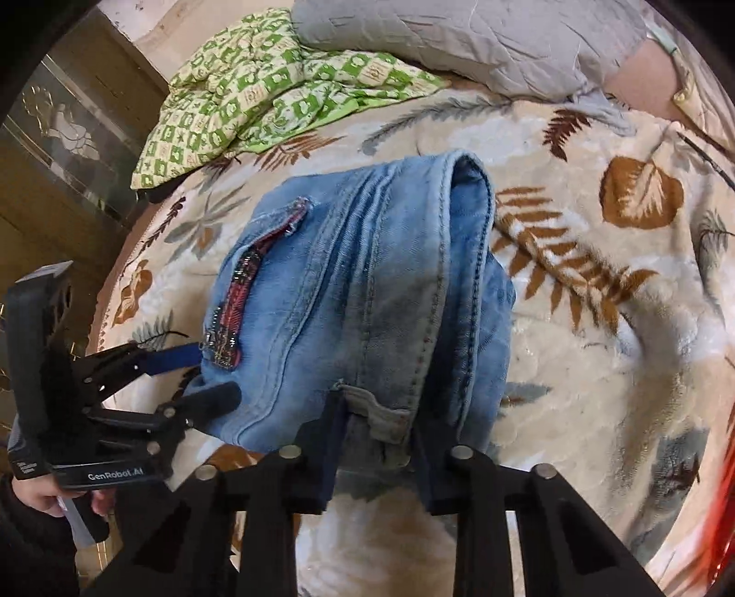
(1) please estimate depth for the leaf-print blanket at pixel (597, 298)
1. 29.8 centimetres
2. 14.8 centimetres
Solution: 2
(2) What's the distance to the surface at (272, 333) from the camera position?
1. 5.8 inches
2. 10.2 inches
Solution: 1
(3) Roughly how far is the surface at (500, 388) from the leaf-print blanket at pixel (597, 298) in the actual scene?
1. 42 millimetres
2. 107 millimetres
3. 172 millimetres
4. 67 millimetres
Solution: 2
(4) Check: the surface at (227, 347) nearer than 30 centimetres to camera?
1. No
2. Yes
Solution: 2
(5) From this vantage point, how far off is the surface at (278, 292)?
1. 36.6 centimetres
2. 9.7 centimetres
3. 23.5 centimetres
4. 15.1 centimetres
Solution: 4
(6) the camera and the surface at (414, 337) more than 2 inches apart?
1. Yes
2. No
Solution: 1
